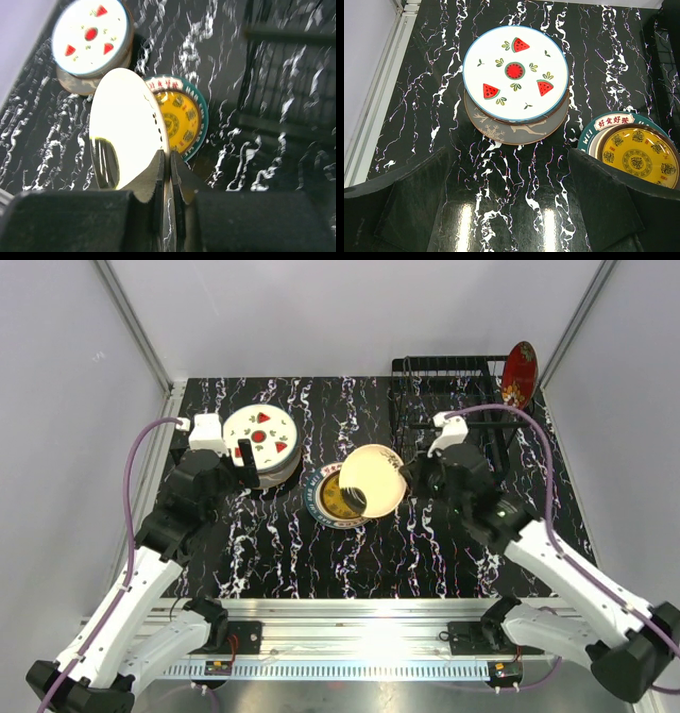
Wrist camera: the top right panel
Operator: Determine the left-right offset of the white plate near (515, 70) from the fingertips. (in centimeters)
Robot: right by 0.7
Operator: remaining TCP advance to the brown plate near (512, 131) in centimeters?
Robot: 17.2
Operator: Forward distance along the approach axis, fingertips to the teal-rimmed plate near (589, 137) in centimeters?
Robot: 16.7
Operator: Tell me whether the jaws would still fall short of the white plate near (515, 70) once pushed 50 cm along their axis.
Robot: no
Operator: How far across, left or right, is the teal-rimmed plate near (589, 137) from the jaws in centimeters?
Robot: right by 15.4
